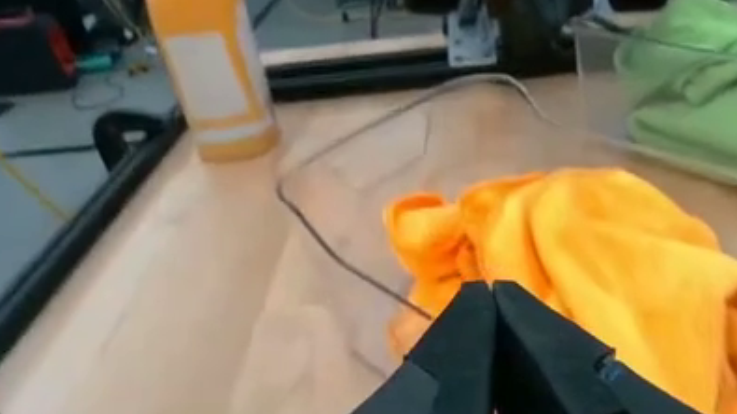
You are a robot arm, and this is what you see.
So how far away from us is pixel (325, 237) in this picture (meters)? Roughly 0.451 m.
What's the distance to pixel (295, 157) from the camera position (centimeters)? Roughly 57.0 cm.
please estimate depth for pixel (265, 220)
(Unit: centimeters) Roughly 48.7 cm.
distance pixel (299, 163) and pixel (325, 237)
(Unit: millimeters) Roughly 127 mm.
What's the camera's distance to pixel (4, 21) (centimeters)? Roughly 373.3 cm.
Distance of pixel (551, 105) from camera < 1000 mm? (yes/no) Yes.
